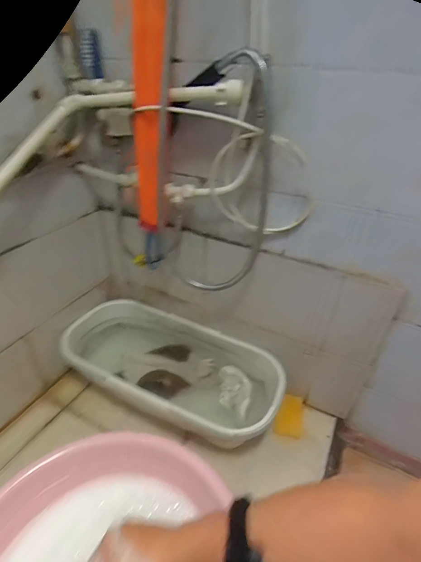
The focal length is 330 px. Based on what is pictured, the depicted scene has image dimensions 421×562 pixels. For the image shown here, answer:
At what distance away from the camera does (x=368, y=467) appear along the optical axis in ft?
2.536

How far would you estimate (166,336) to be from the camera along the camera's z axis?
0.925 meters

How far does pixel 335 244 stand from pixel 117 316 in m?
0.601

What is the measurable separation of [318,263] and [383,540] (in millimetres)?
474

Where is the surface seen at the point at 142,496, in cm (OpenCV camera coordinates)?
(-11.7, 37.2, 57.3)

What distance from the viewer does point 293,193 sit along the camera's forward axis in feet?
1.972

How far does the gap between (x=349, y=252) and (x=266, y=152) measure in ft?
0.810

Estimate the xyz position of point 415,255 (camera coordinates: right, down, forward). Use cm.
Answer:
(35.5, -4.3, 57.2)

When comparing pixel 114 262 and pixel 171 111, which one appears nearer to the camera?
pixel 171 111

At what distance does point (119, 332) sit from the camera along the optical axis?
93.0 centimetres

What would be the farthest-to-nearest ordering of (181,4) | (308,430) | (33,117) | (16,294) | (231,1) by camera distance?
(308,430), (16,294), (33,117), (181,4), (231,1)

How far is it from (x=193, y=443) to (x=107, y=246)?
52.3 cm

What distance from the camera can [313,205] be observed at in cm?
61.3

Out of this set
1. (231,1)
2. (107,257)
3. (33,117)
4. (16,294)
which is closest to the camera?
(231,1)

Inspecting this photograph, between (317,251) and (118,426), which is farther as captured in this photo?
(118,426)

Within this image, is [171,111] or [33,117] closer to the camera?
[171,111]

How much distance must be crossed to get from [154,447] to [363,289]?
0.480 m

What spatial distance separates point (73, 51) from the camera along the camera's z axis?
0.628 m

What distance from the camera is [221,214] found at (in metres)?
0.662

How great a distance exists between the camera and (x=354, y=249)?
616 mm

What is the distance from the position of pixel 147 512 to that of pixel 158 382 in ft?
0.927

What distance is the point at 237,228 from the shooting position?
67.9 centimetres

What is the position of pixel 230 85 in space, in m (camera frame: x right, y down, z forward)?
(0.031, -0.307, 0.520)
